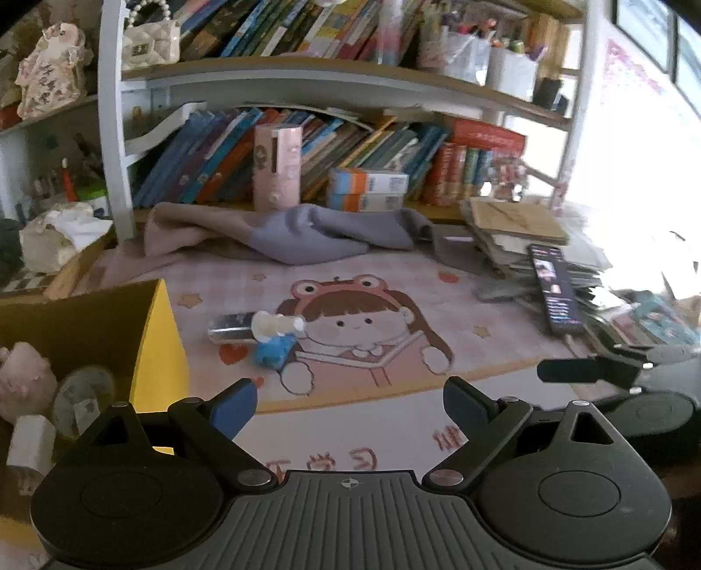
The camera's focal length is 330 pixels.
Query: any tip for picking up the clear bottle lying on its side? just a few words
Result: grip gently around the middle
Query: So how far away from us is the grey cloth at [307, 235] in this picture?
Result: 50 cm
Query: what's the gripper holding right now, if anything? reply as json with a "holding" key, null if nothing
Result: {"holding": null}
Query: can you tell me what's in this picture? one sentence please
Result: an open black gripper reaches over a desk with a cartoon girl mat, with a yellow box on the left, a crumpled cloth and shelves full of books at the back.
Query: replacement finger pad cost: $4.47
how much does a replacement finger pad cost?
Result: a replacement finger pad costs $4.47.
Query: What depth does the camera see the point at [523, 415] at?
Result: 8 cm
